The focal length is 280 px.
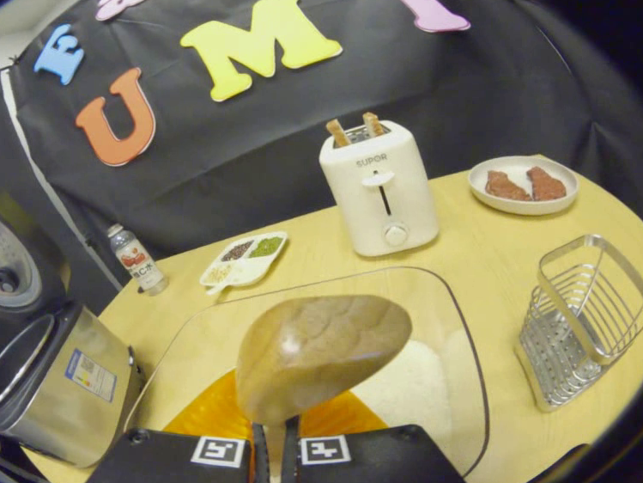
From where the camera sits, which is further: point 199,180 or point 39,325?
point 199,180

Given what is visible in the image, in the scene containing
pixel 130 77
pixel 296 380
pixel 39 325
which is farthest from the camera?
pixel 130 77

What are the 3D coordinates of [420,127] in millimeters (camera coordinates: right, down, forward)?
(248, -305, 581)

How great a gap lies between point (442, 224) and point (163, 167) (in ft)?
2.295

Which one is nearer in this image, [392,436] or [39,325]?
[392,436]

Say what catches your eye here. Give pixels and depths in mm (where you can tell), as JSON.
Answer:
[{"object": "rice cooker", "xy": [60, 386], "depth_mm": 133}, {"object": "white rice", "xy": [415, 382], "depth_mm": 200}, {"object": "glass container", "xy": [463, 343]}, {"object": "wire chopstick holder", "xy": [584, 317]}, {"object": "divided dish", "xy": [242, 259], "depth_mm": 536}, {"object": "small bottle", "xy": [135, 259], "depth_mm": 498}]

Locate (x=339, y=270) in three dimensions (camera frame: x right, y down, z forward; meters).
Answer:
(0.028, 0.048, 0.409)

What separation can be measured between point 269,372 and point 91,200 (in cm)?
96.0

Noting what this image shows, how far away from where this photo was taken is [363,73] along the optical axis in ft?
1.737

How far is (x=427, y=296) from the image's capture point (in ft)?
0.962

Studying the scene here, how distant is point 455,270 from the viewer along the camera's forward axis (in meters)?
0.314

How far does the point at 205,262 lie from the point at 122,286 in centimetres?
53.0

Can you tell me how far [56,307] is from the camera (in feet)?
0.845

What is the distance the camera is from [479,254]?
320 millimetres

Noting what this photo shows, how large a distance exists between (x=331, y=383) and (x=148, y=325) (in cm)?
51.5

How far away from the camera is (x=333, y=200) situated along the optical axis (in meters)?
0.704

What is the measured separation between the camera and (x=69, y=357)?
0.165 meters

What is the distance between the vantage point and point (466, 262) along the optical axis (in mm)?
318
